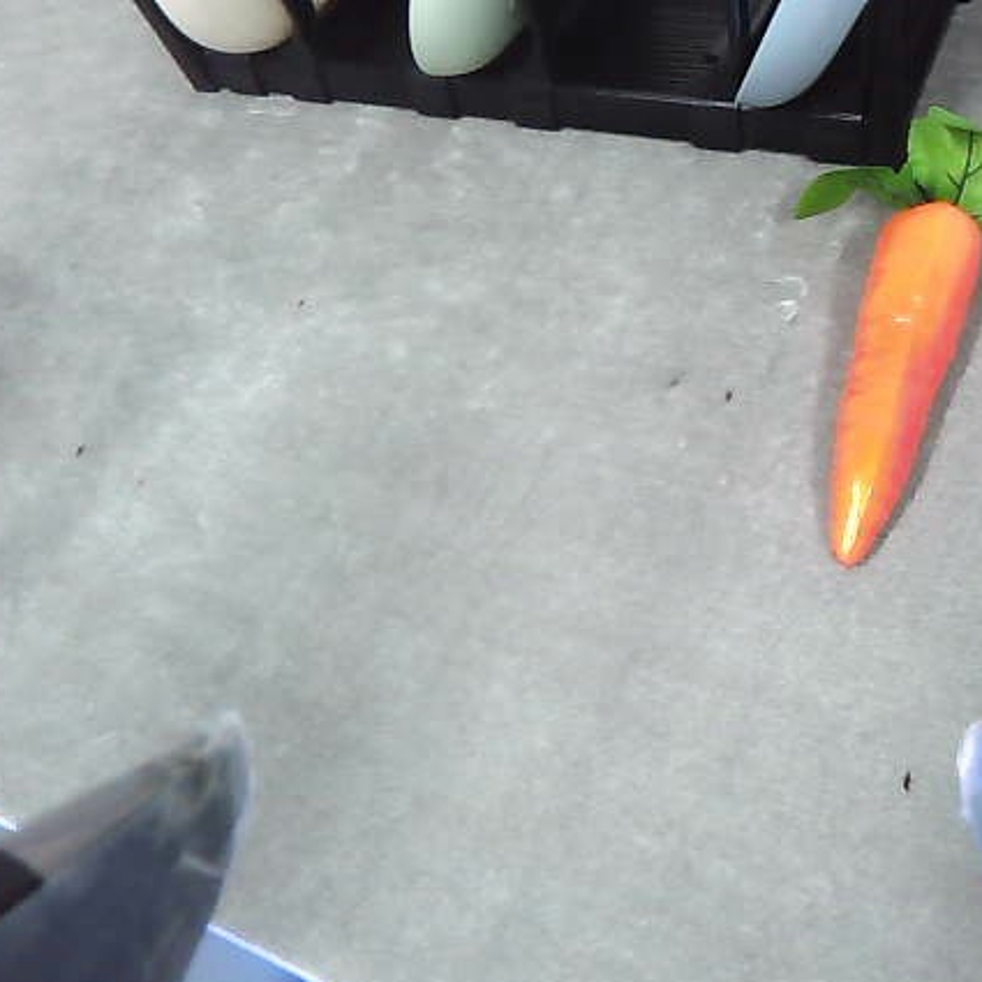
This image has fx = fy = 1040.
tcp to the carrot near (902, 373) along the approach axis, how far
around 24.9 cm
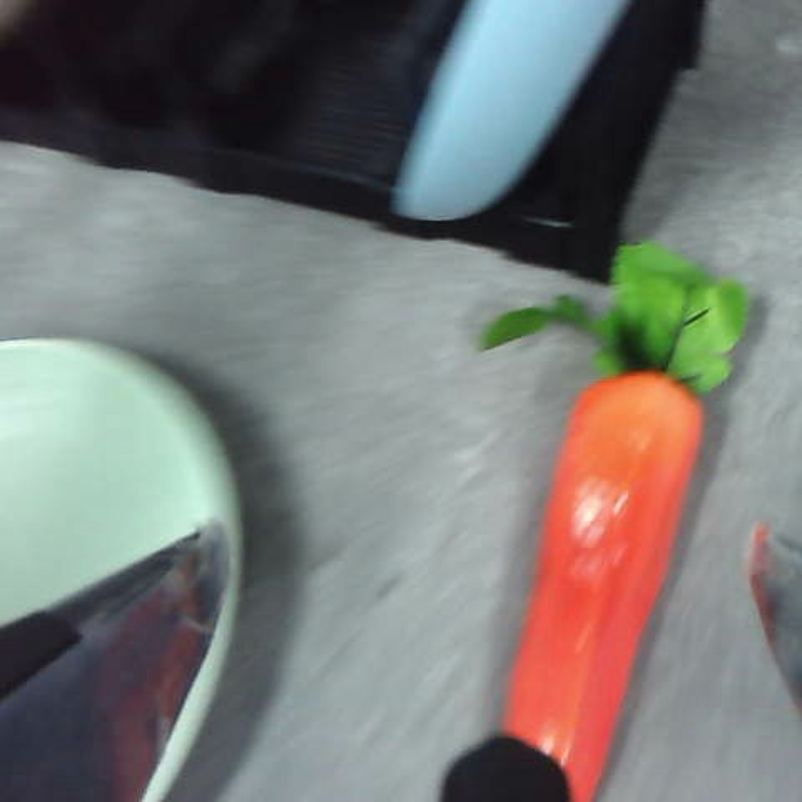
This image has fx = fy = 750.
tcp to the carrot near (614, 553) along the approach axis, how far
around 5.5 cm
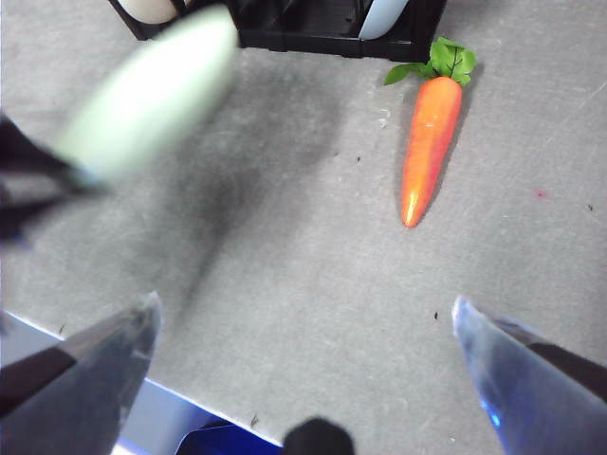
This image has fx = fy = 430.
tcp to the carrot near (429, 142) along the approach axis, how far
around 25.1 cm
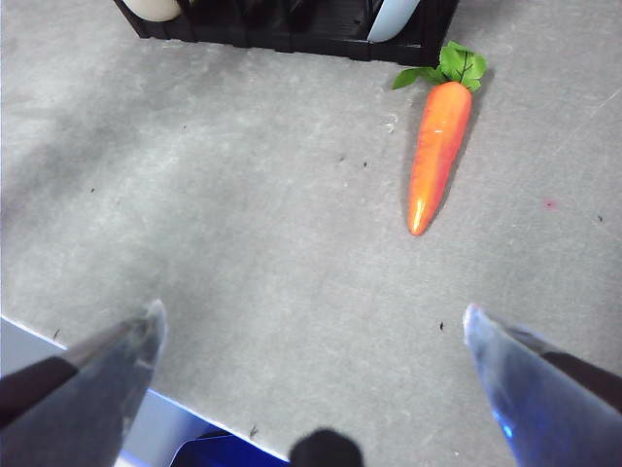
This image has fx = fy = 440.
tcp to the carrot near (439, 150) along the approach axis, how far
around 25.1 cm
